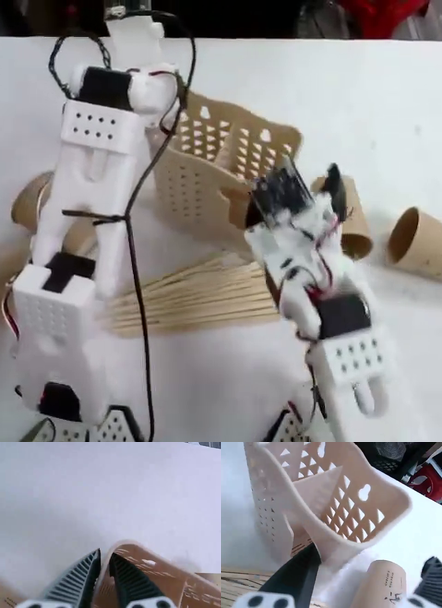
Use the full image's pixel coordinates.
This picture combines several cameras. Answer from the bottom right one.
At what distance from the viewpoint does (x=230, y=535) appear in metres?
0.218

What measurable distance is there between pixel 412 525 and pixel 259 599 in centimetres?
32.7

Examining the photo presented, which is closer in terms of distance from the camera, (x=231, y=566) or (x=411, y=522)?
(x=231, y=566)

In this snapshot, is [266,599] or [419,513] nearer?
[266,599]

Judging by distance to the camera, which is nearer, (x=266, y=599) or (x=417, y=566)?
(x=266, y=599)

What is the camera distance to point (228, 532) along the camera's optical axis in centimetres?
21.8

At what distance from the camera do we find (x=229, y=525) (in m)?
0.222

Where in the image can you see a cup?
[383, 584]

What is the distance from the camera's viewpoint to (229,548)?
21.2 centimetres

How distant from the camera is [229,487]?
243 millimetres

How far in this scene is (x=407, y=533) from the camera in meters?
0.316

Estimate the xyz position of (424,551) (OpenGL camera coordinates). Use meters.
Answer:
(0.175, -0.052, -0.307)

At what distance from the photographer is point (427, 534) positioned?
0.329 m

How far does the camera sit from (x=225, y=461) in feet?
0.847

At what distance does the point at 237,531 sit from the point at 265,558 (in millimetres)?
56

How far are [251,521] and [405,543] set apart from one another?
0.901 ft

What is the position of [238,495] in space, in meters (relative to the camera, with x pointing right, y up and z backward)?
(-0.151, 0.047, -0.245)

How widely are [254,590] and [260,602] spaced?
6.01 inches
